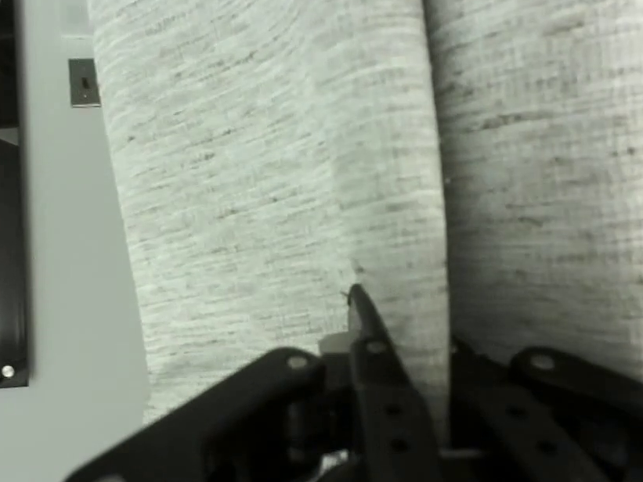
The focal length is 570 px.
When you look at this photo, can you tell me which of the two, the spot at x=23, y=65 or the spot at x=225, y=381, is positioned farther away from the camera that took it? the spot at x=23, y=65
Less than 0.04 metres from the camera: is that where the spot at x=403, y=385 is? no
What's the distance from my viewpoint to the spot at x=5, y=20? 1.32 metres
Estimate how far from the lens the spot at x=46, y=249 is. 1.31 metres
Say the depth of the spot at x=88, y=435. 1.30 metres
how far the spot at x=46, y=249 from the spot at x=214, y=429 1.37 metres
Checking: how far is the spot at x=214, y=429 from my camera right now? 0.10 metres
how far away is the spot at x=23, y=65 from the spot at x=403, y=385 1.48 metres
